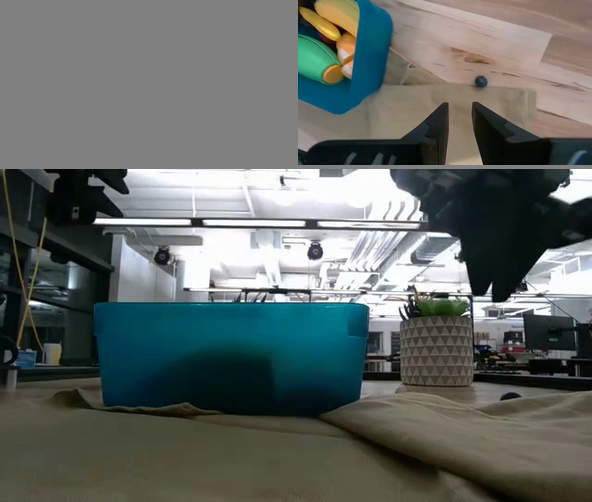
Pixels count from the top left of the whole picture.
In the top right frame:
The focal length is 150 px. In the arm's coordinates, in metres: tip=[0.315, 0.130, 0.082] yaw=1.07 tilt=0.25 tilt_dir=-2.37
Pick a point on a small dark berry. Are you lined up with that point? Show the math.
Small dark berry: pixel (481, 81)
Spot straight below the gripper: (473, 78)
Gap right in the image: about 0.011 m
Gap up in the image: about -0.002 m
Image right, in the arm's axes = (cos(yaw), sin(yaw)) = (cos(1.07), sin(1.07)) = (0.480, 0.877)
Image up, in the arm's axes = (-sin(yaw), cos(yaw)) = (-0.877, 0.480)
Move = gap right * image right + gap up * image up = 0.011 * (0.480, 0.877) + (-0.002) * (-0.877, 0.480) = (0.007, 0.009) m
Target = tip + move = (0.315, 0.130) + (0.007, 0.009) = (0.322, 0.139) m
Length of the move = sqrt(0.007^2 + 0.009^2) = 0.011 m
Lined up (within 0.02 m)? 0.011 < 0.02, so yes
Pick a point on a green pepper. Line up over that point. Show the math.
Green pepper: pixel (314, 60)
Spot straight below the gripper: (473, 78)
Gap right in the image: about -0.187 m
Gap up in the image: about 0.023 m
Image right, in the arm's axes = (cos(yaw), sin(yaw)) = (cos(1.07), sin(1.07)) = (0.480, 0.877)
Image up, in the arm's axes = (-sin(yaw), cos(yaw)) = (-0.877, 0.480)
Move = gap right * image right + gap up * image up = -0.187 * (0.480, 0.877) + 0.023 * (-0.877, 0.480) = (-0.110, -0.153) m
Target = tip + move = (0.315, 0.130) + (-0.110, -0.153) = (0.205, -0.023) m
Length of the move = sqrt((-0.110)^2 + (-0.153)^2) = 0.188 m
Lined up before moving (within 0.02 m)? 0.188 >= 0.02, so no
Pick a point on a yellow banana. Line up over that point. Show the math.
Yellow banana: pixel (337, 14)
Spot straight below the gripper: (473, 78)
Gap right in the image: about -0.153 m
Gap up in the image: about 0.075 m
Image right, in the arm's axes = (cos(yaw), sin(yaw)) = (cos(1.07), sin(1.07)) = (0.480, 0.877)
Image up, in the arm's axes = (-sin(yaw), cos(yaw)) = (-0.877, 0.480)
Move = gap right * image right + gap up * image up = -0.153 * (0.480, 0.877) + 0.075 * (-0.877, 0.480) = (-0.139, -0.098) m
Target = tip + move = (0.315, 0.130) + (-0.139, -0.098) = (0.176, 0.032) m
Length of the move = sqrt((-0.139)^2 + (-0.098)^2) = 0.170 m
Lined up before moving (within 0.02 m)? 0.170 >= 0.02, so no
